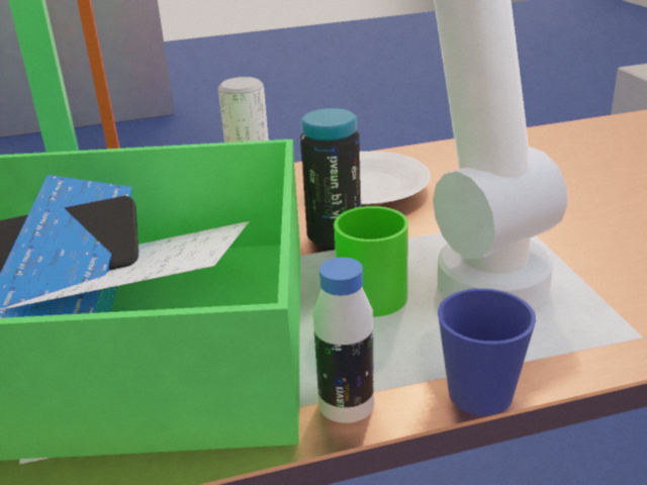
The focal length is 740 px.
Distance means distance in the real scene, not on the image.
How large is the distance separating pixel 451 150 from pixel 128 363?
0.63 metres

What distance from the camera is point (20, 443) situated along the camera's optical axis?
0.54 m

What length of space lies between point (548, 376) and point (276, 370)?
23.0cm

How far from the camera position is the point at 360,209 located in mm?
692

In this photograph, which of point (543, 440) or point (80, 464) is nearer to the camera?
point (80, 464)

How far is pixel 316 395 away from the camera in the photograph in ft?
1.93

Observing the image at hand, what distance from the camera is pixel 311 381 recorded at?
0.60 metres

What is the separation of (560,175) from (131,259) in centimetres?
37.5

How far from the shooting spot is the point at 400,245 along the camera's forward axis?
0.65m

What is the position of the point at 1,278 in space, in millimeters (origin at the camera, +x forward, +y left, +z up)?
(574, 249, -28)

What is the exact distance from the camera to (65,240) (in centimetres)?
62.2

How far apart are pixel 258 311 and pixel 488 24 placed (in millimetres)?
302

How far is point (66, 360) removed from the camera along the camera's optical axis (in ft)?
1.64

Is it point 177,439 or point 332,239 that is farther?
point 332,239

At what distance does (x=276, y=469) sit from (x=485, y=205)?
0.27 metres

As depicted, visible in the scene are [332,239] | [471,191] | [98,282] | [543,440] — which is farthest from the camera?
[543,440]

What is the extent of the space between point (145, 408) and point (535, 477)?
123.4 cm

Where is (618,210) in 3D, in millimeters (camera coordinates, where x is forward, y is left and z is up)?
(834, -331, 36)

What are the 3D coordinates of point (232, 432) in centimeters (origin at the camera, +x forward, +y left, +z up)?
(53.5, 6.6, -13.7)

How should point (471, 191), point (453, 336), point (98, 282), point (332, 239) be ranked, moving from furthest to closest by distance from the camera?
1. point (332, 239)
2. point (471, 191)
3. point (98, 282)
4. point (453, 336)

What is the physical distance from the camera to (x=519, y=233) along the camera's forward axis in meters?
0.64

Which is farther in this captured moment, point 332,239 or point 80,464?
point 332,239

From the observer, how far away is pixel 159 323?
48.7cm
